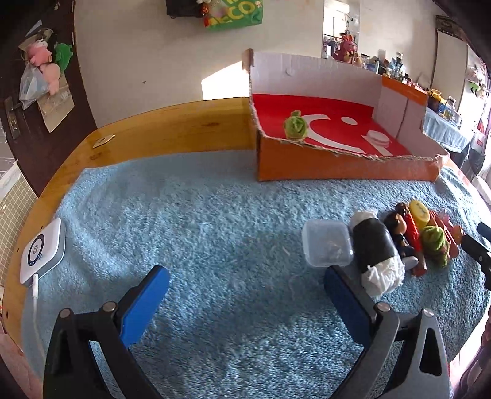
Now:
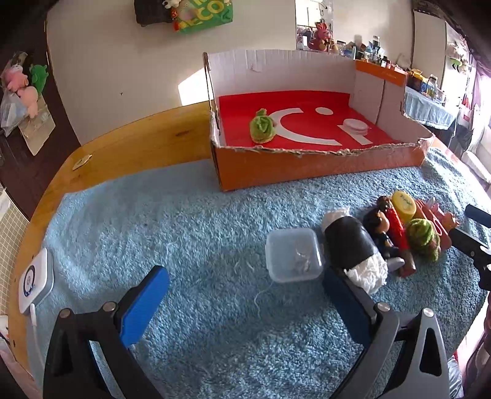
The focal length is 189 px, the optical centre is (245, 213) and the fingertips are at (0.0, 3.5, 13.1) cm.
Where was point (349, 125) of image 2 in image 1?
[372, 137]
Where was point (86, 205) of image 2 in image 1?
[108, 180]
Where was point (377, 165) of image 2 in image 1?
[397, 175]
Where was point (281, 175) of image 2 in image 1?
[314, 172]
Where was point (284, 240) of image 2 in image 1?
[320, 229]
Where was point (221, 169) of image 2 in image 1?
[262, 159]
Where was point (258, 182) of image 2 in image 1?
[292, 176]
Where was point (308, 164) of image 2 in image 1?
[340, 165]
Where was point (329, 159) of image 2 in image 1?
[359, 163]
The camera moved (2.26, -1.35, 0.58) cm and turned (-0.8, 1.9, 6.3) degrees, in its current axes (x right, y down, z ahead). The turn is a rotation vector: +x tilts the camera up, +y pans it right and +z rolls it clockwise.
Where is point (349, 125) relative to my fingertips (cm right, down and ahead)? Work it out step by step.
Match in image 1: (372, 137)
Lens distortion: too large to triangulate
Depth by eye ≈ 22.0 cm
Right of the camera ≈ 14.8 cm
Down from the camera ≈ -12.5 cm
From the fingertips = (right, down, depth) - fingertips = (14.8, -12.5, 22.0) - (0.0, 3.5, 13.1) = (14.8, -16.0, 8.9) cm
Is that point where the fingertips would close? no
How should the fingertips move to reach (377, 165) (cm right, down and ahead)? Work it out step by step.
Match in image 1: (397, 175)
Lens distortion: too large to triangulate
Depth by eye ≈ 16.2 cm
Right of the camera ≈ 14.2 cm
Down from the camera ≈ -5.1 cm
From the fingertips = (right, down, depth) - fingertips = (14.2, -5.1, 16.2) - (0.0, 3.5, 13.1) = (14.2, -8.6, 3.1) cm
Is that point where the fingertips would close? no
